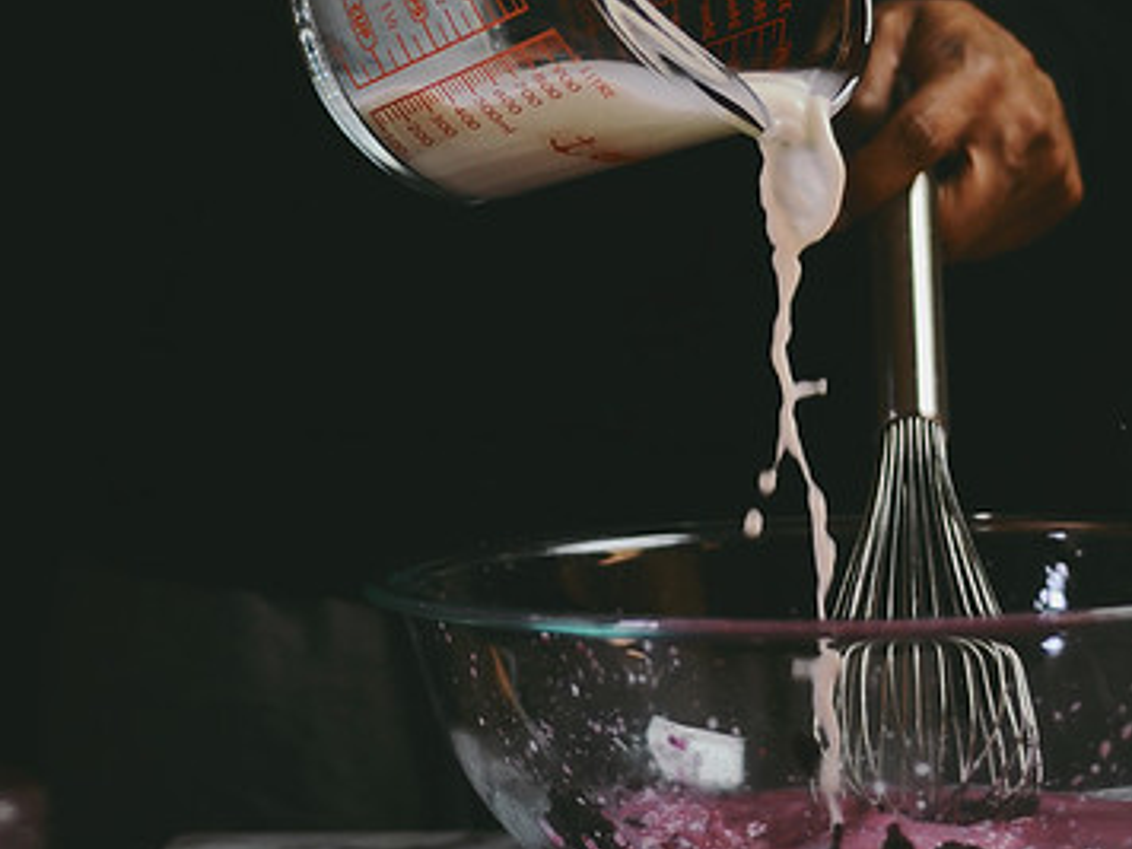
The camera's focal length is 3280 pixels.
What is the depth value of the whisk handle near <911, 306>, in inches?
42.4
Tell me the width of the whisk handle near <911, 306> in the real world. [inches]
0.8
